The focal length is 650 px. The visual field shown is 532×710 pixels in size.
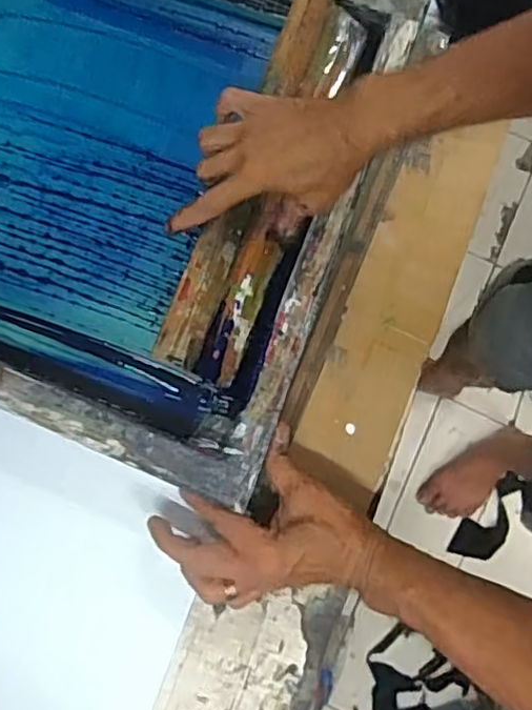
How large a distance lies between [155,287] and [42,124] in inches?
7.20

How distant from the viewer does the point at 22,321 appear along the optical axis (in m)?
0.54

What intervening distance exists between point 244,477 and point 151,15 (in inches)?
16.54

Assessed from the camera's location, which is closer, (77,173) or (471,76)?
(471,76)

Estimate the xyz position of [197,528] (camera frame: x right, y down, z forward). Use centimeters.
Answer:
(-5.6, 12.9, 53.8)

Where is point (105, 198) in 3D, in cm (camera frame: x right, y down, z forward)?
(-14.2, -14.1, 54.7)

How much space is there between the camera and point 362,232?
565 millimetres

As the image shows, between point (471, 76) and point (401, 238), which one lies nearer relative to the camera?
point (471, 76)

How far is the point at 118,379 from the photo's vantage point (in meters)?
0.54

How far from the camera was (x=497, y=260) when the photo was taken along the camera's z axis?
4.473 ft

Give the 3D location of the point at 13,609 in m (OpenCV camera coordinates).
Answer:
(-0.207, 0.198, 0.561)

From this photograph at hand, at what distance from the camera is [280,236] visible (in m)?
0.52

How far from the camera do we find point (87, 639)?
0.57 meters

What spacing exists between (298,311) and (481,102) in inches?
7.93

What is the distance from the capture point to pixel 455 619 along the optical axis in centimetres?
44.4

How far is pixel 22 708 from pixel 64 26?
0.58 meters

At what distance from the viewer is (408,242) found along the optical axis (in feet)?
1.83

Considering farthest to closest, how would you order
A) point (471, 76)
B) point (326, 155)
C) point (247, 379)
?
point (247, 379) > point (326, 155) > point (471, 76)

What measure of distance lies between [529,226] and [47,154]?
1160 millimetres

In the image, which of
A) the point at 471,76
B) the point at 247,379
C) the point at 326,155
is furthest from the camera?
the point at 247,379

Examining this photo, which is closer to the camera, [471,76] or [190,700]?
[471,76]

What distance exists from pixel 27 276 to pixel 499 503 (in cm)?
106.3

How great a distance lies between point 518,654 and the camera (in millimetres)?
420
